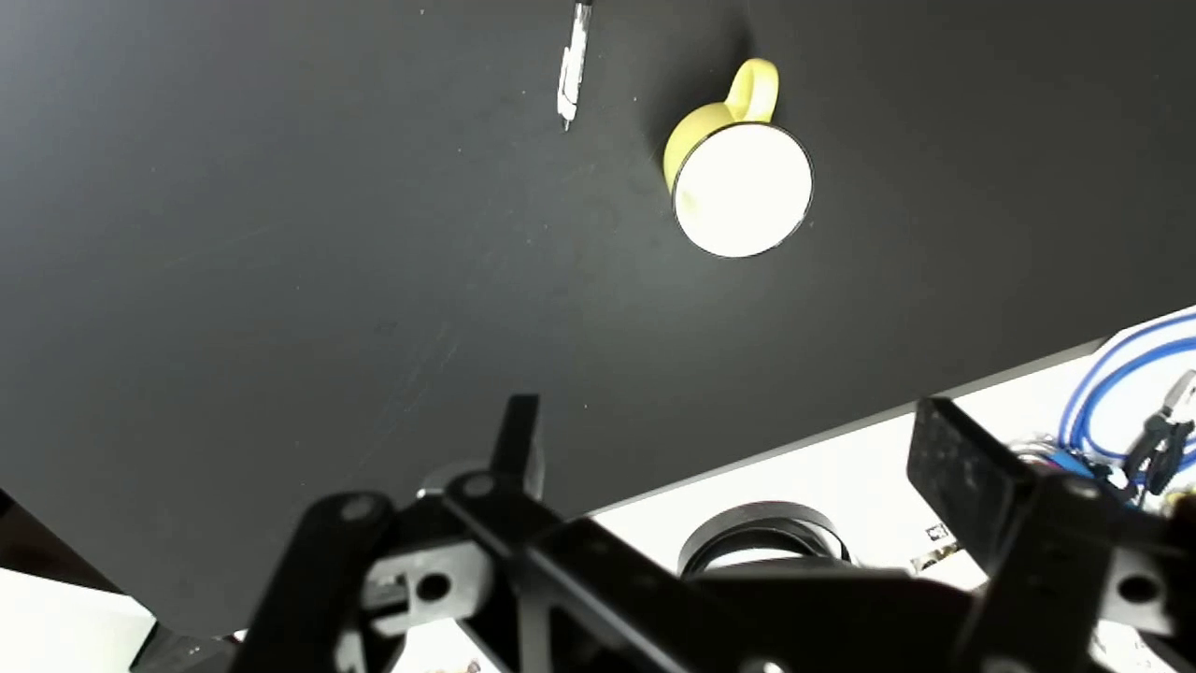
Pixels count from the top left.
<question>How much is the width of the cup near 736,162 (inches)? Just the number.</question>
<answer>3.4</answer>
<question>Say how far the cup near 736,162 is from the pen near 575,52. Use inches. Just the number.</question>
<answer>5.8</answer>
